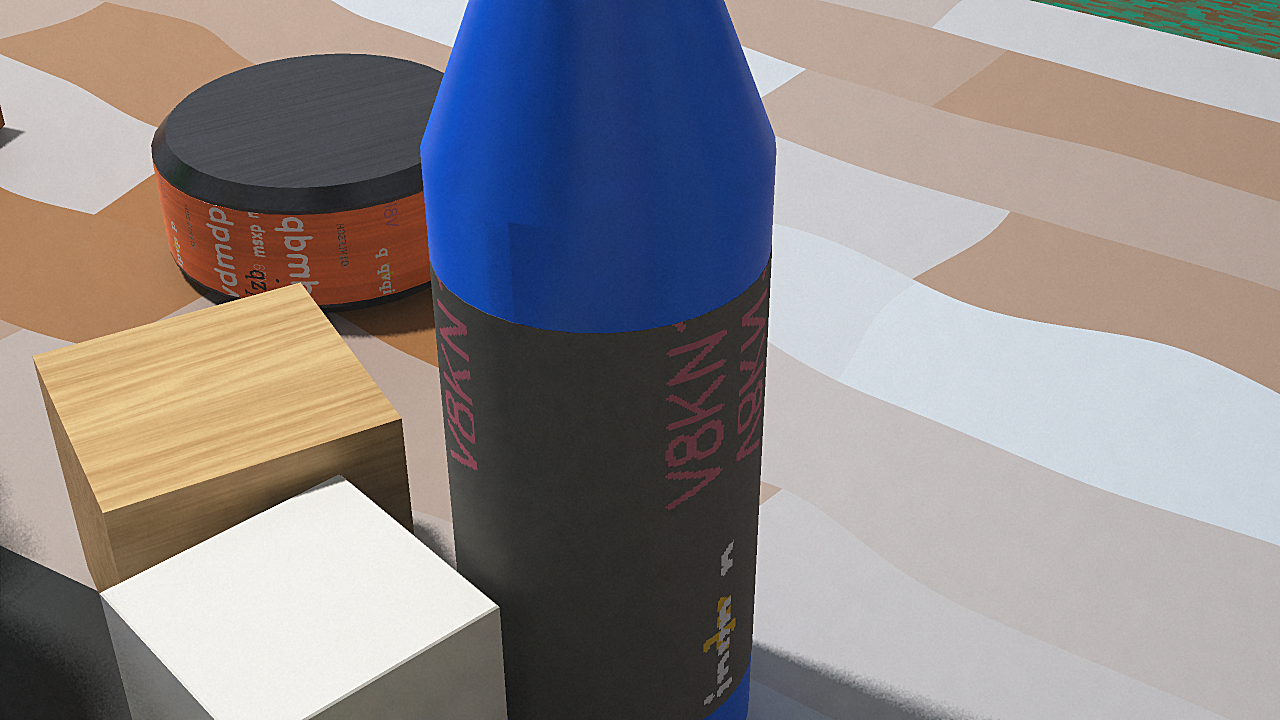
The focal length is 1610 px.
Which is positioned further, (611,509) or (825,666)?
(825,666)

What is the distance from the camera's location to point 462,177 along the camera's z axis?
0.212 m

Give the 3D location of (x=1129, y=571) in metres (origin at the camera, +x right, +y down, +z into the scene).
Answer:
(0.097, 0.042, 0.318)

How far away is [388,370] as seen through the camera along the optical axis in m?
0.376

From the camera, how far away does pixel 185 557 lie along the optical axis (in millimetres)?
255

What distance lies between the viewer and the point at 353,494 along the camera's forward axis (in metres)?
0.268

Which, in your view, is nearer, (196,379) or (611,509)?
(611,509)

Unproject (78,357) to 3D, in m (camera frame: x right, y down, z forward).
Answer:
(-0.101, 0.000, 0.290)

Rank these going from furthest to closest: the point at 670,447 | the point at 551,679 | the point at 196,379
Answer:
the point at 196,379
the point at 551,679
the point at 670,447

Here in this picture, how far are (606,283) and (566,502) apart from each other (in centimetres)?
3.8

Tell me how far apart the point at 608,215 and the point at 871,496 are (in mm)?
149

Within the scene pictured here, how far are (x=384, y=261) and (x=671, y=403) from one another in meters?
0.179

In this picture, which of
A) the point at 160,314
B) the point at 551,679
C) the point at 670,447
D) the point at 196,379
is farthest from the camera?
the point at 160,314

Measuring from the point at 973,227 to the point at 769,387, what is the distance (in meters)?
0.095

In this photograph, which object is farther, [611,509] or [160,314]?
[160,314]

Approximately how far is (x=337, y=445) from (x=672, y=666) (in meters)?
0.068

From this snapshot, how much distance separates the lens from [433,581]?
251 mm

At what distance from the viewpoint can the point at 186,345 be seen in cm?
29.3

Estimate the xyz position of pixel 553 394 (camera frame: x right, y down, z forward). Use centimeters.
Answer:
(-1.2, 0.5, 22.3)

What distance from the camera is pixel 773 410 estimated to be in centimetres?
36.3

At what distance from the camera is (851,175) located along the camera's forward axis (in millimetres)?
455

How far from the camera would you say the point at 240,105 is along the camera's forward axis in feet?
1.355

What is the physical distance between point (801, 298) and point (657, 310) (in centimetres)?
19.0
